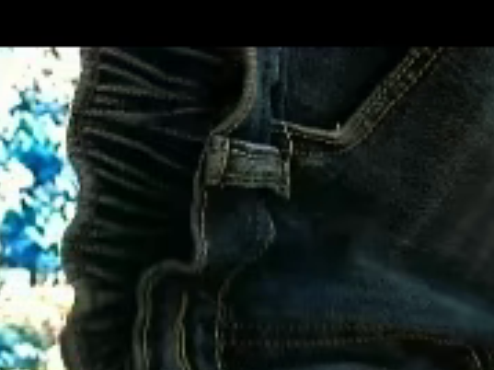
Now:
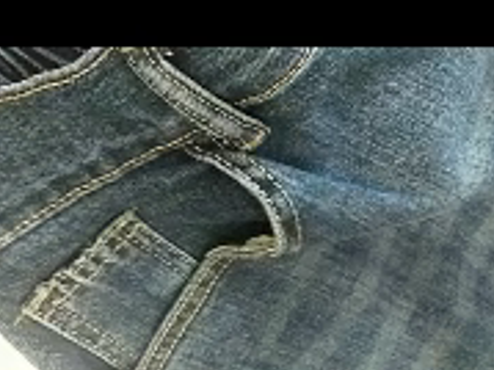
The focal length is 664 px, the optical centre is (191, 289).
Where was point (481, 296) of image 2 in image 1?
out of view
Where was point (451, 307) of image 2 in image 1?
out of view
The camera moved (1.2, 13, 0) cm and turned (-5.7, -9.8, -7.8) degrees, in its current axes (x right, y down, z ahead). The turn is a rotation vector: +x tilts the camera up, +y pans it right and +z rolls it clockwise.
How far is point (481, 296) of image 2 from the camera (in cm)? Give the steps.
Match in image 1: out of view, so can't triangulate
Estimated depth ≈ 28.7 cm
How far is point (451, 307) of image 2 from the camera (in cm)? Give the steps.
Match in image 1: out of view, so can't triangulate
Estimated depth ≈ 28.3 cm
